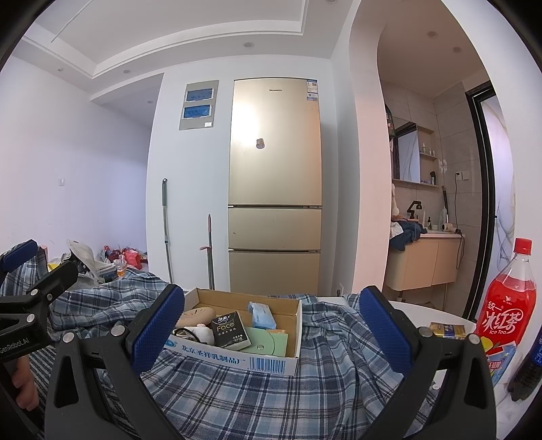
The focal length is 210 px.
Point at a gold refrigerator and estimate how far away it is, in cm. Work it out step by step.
Pixel: (275, 150)
Edges: (229, 186), (321, 186)
Apparent size = 321 - 229 = 92 px
True size ≈ 50.9 cm
Depth = focal length · true size / apparent size = 210 · 50.9 / 92 = 116.2 cm
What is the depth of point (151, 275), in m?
0.500
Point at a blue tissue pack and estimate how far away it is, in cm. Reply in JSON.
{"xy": [262, 318], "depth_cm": 34.7}
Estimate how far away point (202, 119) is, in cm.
158.6
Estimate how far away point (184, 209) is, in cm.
166.8
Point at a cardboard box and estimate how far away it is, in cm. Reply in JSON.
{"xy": [287, 312], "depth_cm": 41.2}
